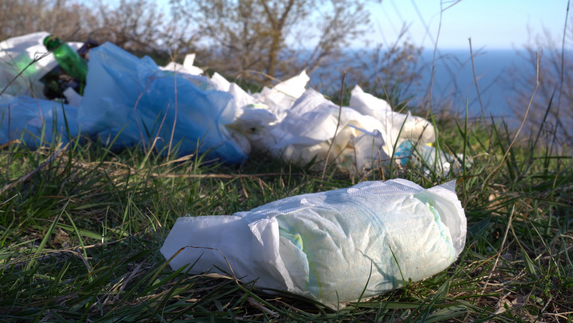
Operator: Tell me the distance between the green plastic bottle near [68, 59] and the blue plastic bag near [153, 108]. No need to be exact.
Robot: approximately 260 millimeters
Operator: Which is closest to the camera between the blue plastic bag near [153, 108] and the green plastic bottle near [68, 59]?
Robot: the blue plastic bag
